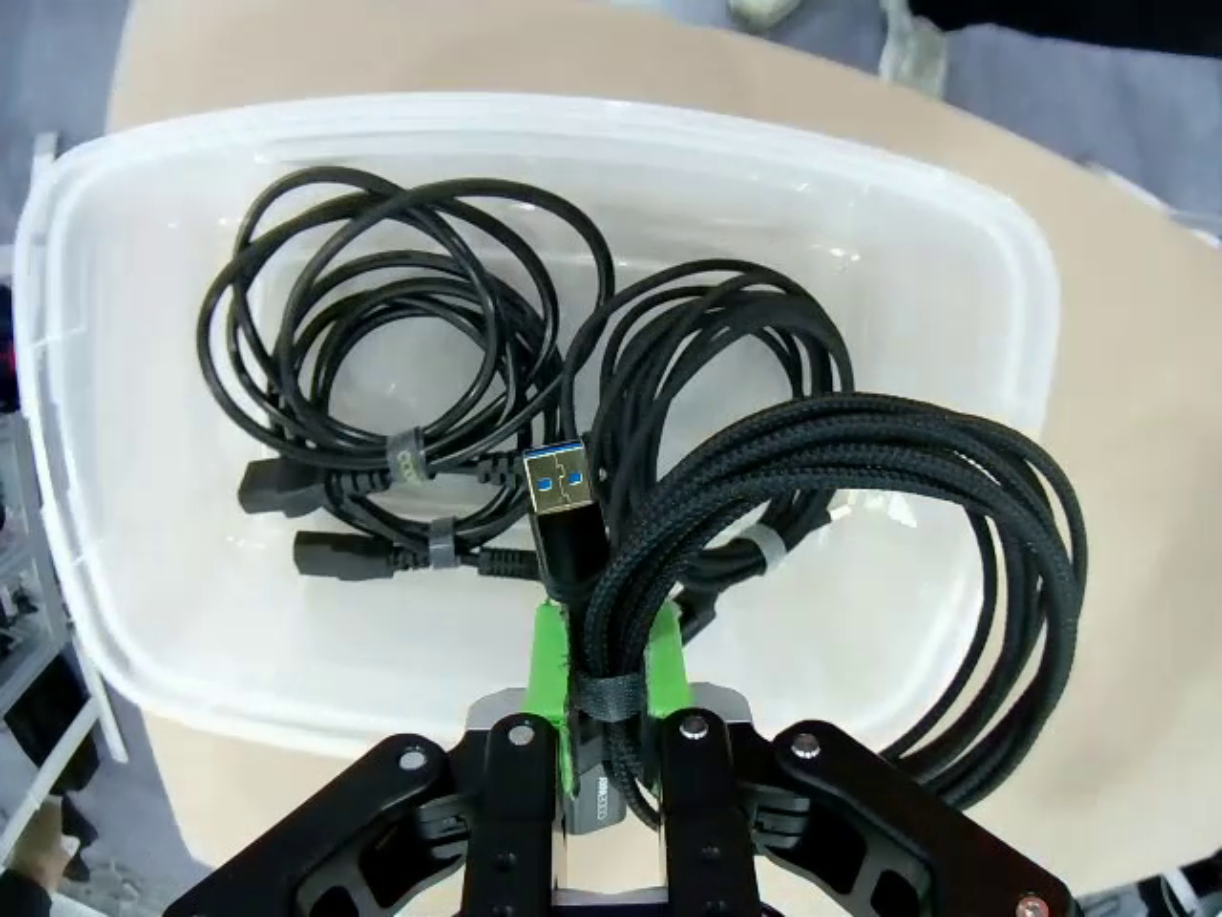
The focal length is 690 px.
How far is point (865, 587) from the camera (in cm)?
28.6
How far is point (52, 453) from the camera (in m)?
0.184
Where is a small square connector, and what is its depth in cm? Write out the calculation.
Position in the image: (558, 472)
Opposite edges: (527, 484), (589, 472)
Size in the image = √((589 − 527)² + (484 − 472)²) = 63 px
Physical size ≈ 1.2 cm
Depth = focal length × physical size ÷ size in the image = 690 × 1.2 ÷ 63 = 13.1 cm
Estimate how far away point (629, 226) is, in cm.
25.7
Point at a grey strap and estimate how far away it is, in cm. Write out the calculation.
Position in the image: (405, 447)
Opposite edges: (403, 433), (408, 482)
Size in the image = √((408 − 403)² + (482 − 433)²) = 49 px
Physical size ≈ 1.9 cm
Depth = focal length × physical size ÷ size in the image = 690 × 1.9 ÷ 49 = 26.8 cm
